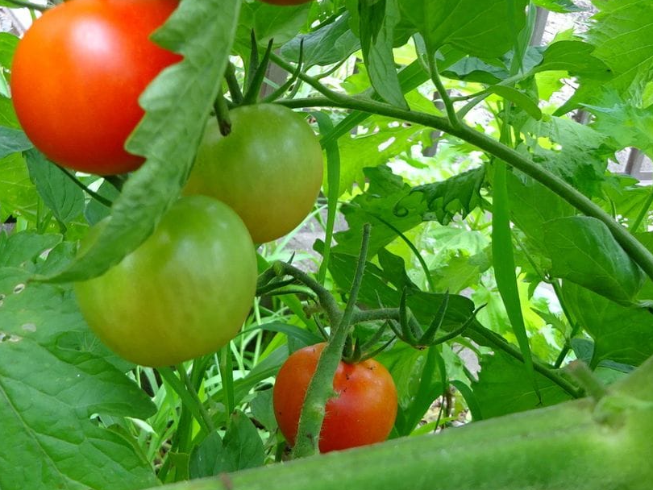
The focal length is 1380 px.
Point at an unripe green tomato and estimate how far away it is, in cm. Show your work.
Location: (175, 288)
Opposite edges: (106, 344), (247, 230)
Apparent size = sqrt((247 - 106)**2 + (344 - 230)**2) = 181 px
Actual size ~ 3.3 cm
Distance from the camera = focal length * actual size / apparent size = 1380 * 3.3 / 181 = 25.2 cm
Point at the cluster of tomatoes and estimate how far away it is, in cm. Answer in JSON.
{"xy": [121, 54], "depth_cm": 22.6}
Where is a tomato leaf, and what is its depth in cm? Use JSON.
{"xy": [176, 92], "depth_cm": 20.6}
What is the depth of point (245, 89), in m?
0.311
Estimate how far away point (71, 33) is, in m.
0.228
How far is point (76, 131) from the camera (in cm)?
22.9
